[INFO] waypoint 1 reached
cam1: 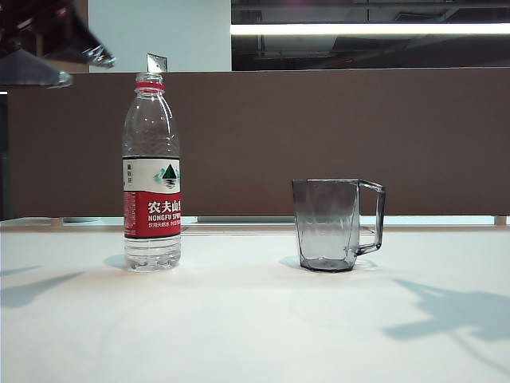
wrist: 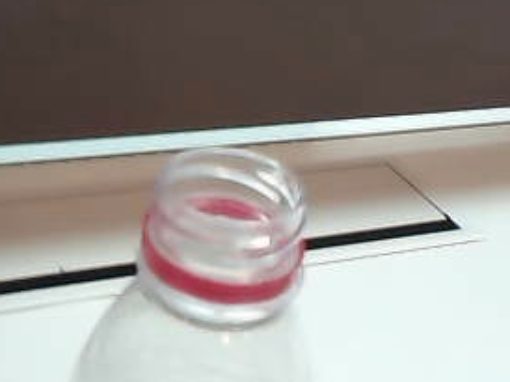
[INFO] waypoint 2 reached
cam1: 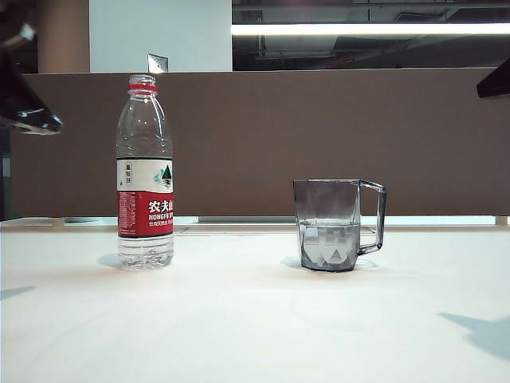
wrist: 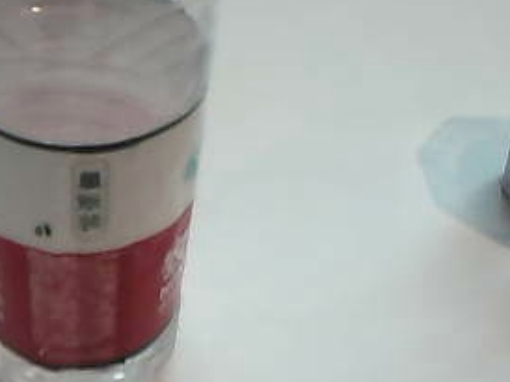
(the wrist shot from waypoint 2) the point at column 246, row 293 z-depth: 12.5 in.
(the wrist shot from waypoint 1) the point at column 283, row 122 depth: 26.3 in.
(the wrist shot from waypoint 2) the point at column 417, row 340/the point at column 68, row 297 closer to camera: The point at column 68, row 297.
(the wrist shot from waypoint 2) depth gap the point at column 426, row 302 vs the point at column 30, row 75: 6.4 in.
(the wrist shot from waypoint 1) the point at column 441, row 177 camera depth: 26.6 in.
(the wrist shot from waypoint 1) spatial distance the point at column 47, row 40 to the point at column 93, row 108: 2.6 in.
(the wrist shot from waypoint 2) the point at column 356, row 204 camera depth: 14.1 in.
